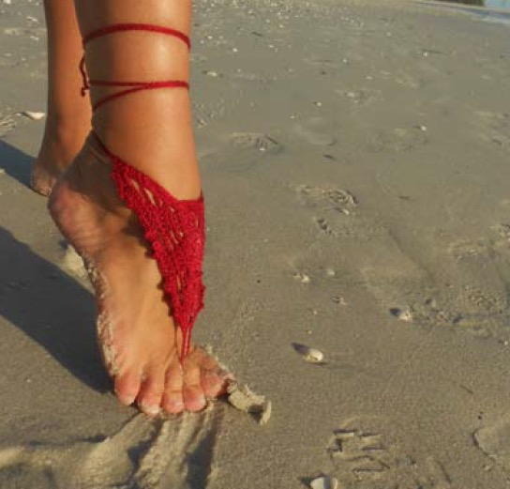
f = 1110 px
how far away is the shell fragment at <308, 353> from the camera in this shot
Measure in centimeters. 92.8 cm
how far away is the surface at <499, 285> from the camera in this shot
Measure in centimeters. 111.5 cm
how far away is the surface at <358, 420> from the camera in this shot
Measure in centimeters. 85.6 cm
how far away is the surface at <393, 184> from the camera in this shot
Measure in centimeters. 136.8 cm
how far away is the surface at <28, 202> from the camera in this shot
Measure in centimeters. 115.3 cm
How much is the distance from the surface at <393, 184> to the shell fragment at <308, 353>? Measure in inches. 19.1 in
